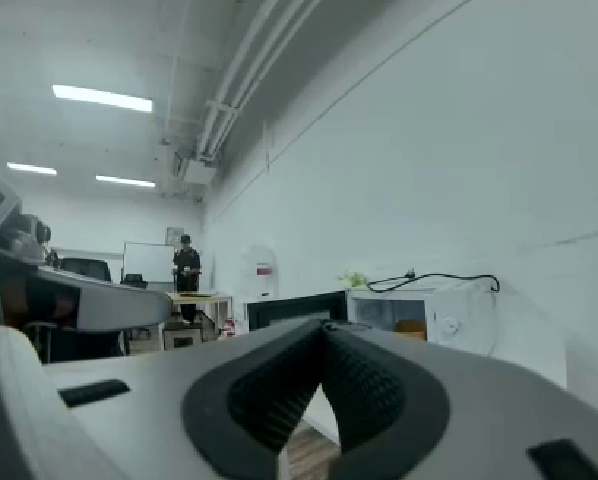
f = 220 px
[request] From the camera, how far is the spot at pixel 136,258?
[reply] 496.8 centimeters
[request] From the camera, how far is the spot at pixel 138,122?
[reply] 313.1 centimeters
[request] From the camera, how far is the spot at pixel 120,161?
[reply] 418.4 centimeters
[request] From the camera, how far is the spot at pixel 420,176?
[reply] 85.4 centimeters
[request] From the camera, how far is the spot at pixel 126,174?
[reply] 471.0 centimeters
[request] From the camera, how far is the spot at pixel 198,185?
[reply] 533.4 centimeters
